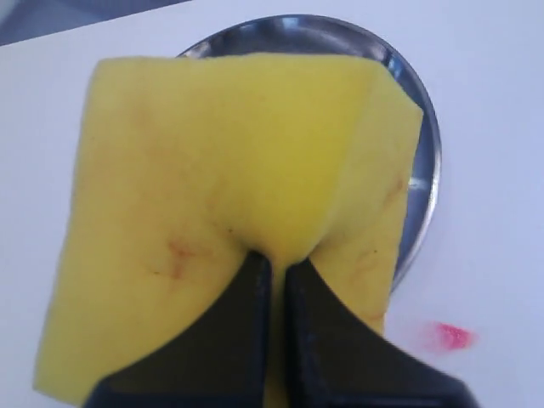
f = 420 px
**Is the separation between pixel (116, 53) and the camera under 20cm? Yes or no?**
No.

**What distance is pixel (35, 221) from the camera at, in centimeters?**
36.6cm.

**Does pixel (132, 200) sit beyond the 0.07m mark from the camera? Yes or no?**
Yes.

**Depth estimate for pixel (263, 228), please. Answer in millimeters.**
125mm.

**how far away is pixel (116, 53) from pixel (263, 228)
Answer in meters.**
0.371m.

